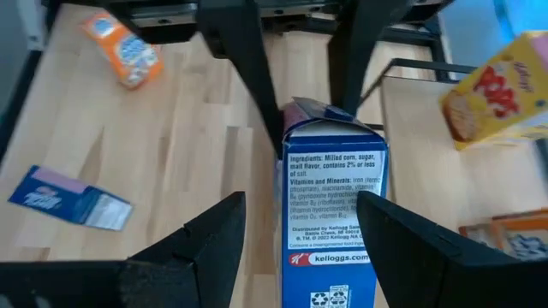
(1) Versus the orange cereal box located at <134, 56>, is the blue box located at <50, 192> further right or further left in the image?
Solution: left
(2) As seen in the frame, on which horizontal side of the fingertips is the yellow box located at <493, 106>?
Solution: right
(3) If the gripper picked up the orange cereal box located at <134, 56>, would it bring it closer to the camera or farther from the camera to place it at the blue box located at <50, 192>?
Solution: closer
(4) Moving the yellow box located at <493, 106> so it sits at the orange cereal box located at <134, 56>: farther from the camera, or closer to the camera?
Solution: farther
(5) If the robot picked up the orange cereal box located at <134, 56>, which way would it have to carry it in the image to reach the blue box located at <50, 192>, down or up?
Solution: down
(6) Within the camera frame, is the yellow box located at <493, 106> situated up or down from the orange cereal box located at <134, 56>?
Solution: down
